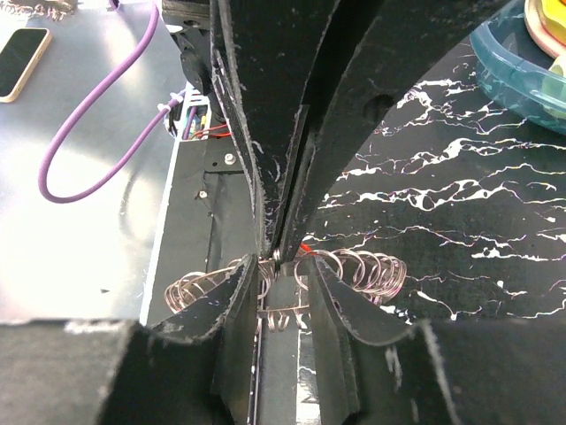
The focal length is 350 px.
Comparing the spot at (498, 212) and the spot at (291, 187), the more distant object is the spot at (498, 212).
As the crow flies, the spot at (111, 116) to the spot at (291, 187) is 47.6 centimeters.
The camera's distance to the spot at (420, 235) comes out to 36.3 centimeters.
